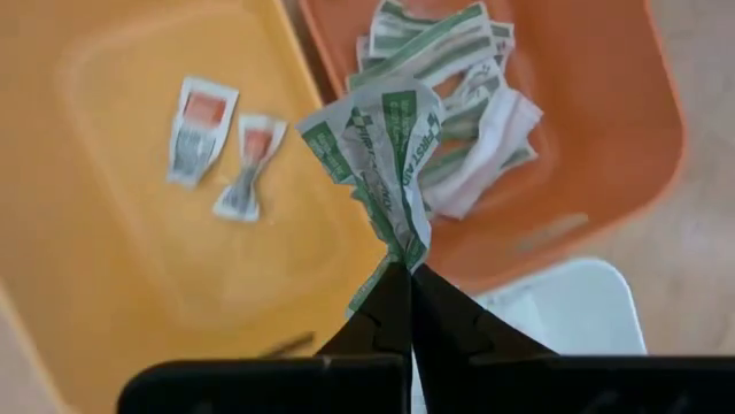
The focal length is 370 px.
the yellow bin seen at [103, 230] depth value ... 198 mm.
farthest of the orange bin seen at [597, 137] and the point at [70, 282] ... The orange bin seen at [597, 137].
true distance the crumpled green-and-white strip seen at [385, 155] to the point at [539, 217] ... 140 mm.
sensor-to-crumpled green-and-white strip seen at [385, 155] distance ... 99 mm.
